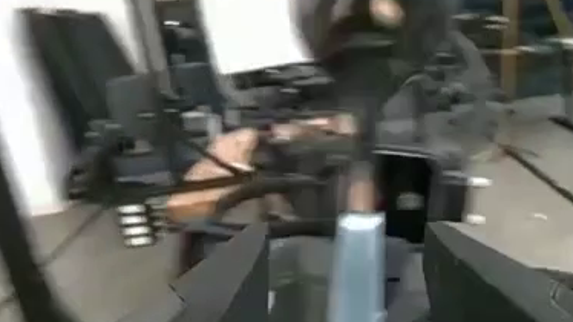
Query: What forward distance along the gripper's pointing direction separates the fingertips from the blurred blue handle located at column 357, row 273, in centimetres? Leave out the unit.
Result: 1.7
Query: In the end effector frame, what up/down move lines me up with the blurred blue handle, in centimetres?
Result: down by 1.8
